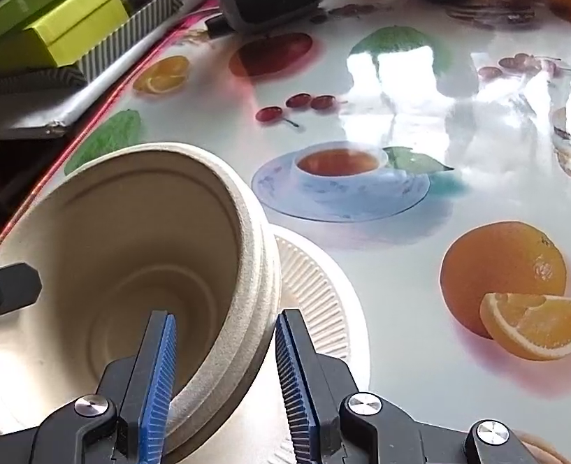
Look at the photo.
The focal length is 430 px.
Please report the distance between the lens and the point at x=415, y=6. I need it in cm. 37.8
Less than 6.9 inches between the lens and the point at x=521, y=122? No.
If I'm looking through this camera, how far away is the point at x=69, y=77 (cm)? 48.4
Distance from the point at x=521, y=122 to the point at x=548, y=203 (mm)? 68
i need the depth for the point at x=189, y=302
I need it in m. 0.175
